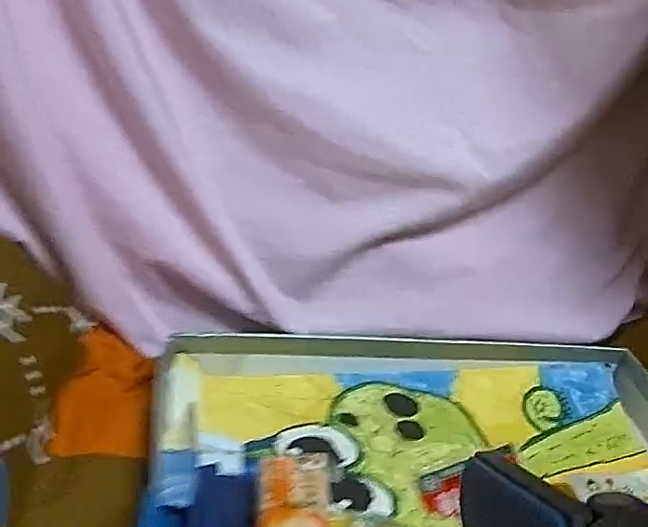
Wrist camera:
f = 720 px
- depth reading for pixel [335, 306]: 505 millimetres
- viewer distance to pixel [142, 131]: 443 millimetres
- lens-to-pixel [226, 287] distance: 473 millimetres
- depth to pixel [23, 420]: 337 millimetres
